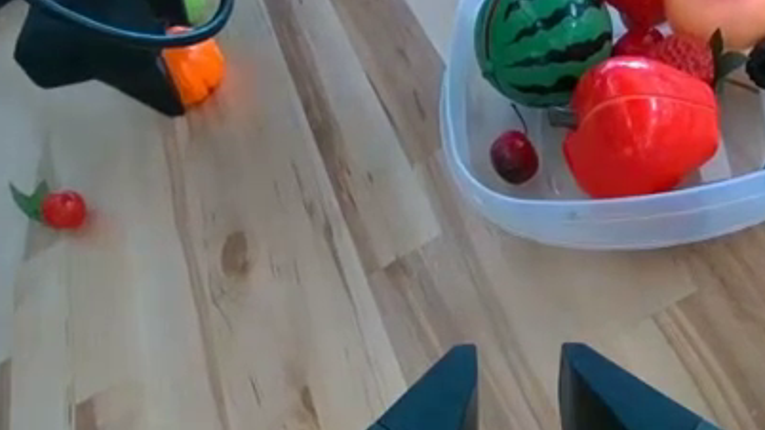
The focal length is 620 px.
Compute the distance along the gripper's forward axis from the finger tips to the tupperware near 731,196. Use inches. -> 5.3 in
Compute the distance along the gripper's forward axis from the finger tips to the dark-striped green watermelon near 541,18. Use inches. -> 8.0 in
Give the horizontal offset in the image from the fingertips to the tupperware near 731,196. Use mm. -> Right by 92 mm
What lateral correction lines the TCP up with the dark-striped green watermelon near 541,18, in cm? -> Right by 2.4 cm
